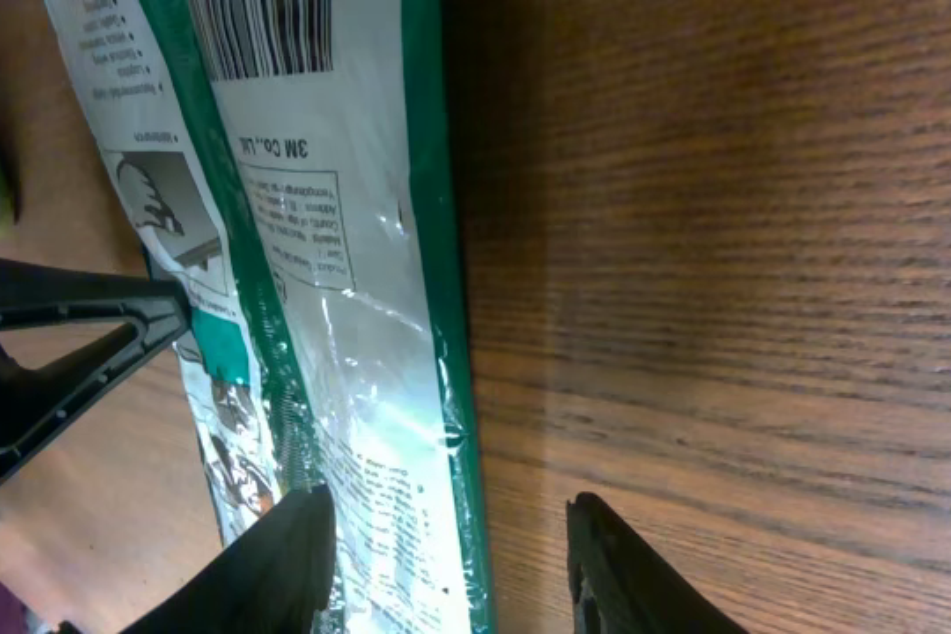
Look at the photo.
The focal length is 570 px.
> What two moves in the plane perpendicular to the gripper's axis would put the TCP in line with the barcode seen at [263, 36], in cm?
left by 3.1 / up by 7.4
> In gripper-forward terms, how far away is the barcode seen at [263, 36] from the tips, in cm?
4.0
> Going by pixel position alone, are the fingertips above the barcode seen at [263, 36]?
no
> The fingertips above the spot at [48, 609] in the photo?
yes
